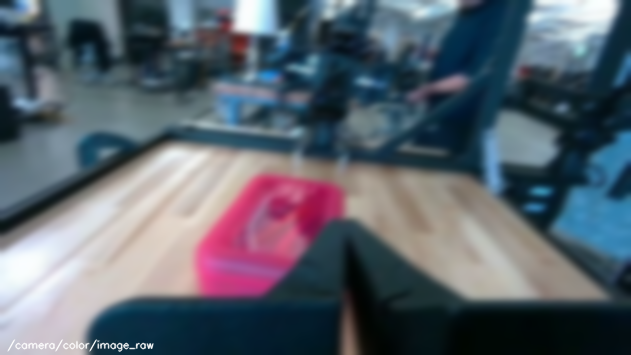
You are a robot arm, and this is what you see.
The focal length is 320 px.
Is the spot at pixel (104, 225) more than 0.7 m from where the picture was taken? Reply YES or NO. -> NO
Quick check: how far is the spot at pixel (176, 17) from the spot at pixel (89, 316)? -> approximately 5.08 m
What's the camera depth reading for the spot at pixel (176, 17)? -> approximately 4.41 m
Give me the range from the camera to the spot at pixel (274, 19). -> approximately 1.85 m
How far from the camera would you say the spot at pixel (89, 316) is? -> approximately 0.29 m
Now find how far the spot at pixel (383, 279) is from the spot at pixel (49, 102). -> approximately 4.89 m
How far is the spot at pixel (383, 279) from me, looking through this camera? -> approximately 0.07 m
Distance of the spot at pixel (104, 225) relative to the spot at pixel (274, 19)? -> approximately 1.75 m
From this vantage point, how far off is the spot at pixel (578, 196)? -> approximately 2.34 m
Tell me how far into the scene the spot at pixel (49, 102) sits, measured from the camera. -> approximately 3.69 m
